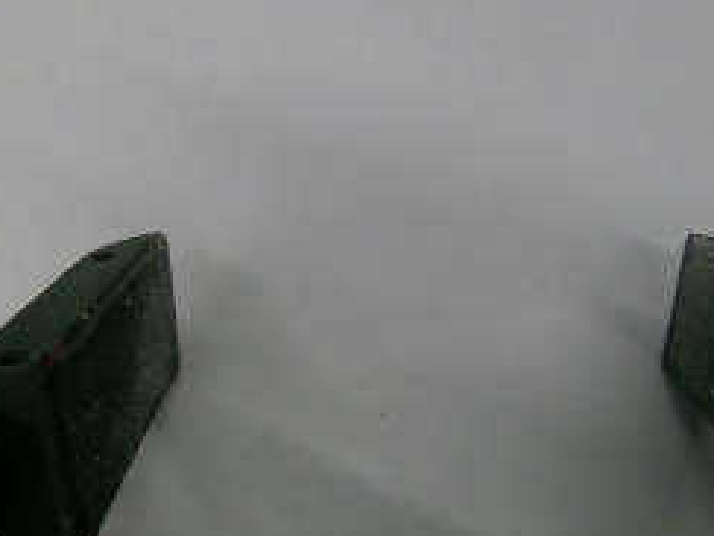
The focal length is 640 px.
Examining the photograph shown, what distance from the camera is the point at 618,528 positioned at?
126 millimetres

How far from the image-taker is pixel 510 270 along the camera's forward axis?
0.472ft

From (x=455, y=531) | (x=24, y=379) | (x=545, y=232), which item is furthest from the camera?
(x=545, y=232)

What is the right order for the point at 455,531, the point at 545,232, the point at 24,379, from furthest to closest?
the point at 545,232 → the point at 455,531 → the point at 24,379

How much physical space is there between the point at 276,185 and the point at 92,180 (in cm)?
4.4

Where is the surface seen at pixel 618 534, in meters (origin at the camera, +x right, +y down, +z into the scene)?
(0.052, 0.053, 0.126)

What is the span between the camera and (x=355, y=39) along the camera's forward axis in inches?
6.48

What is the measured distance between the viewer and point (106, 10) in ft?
0.549

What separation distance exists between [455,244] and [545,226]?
0.072 feet

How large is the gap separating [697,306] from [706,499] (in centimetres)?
5.0

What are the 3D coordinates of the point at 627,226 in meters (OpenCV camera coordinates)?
(0.064, -0.010, 0.148)

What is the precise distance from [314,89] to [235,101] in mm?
20

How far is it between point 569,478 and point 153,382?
8.4 cm

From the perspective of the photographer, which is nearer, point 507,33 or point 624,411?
point 624,411

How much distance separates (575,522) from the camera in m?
0.126

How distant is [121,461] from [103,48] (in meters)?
0.118

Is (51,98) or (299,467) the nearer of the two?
(299,467)

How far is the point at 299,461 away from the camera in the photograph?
13.1 cm

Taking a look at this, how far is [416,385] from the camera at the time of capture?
136 millimetres

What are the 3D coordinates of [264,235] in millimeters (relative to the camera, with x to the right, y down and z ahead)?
(-21, -8, 147)

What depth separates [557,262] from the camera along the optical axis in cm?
14.5

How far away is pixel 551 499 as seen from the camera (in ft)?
0.420

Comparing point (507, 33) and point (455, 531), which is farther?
point (507, 33)
